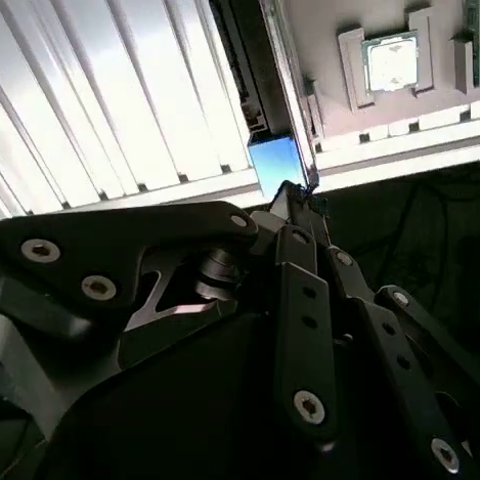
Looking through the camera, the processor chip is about 276 mm away.
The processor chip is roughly 35 mm across.
